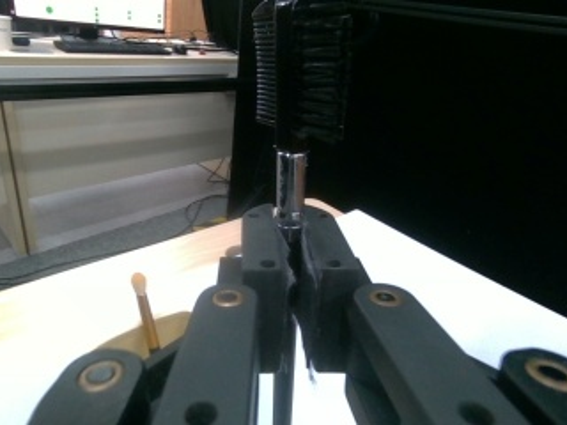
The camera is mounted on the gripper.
Operator: the depth at pixel (36,200)? Answer in a sentence.
Robot: It's roughly 58.3 inches from the lens.
Operator: Guess how far the black brush at (302,71) is from the lens. Tell me briefly.
Robot: About 3.2 inches from the camera.
Operator: Depth estimate for pixel (351,238), please. Tell me briefly.
Robot: Roughly 23.8 inches from the viewpoint.
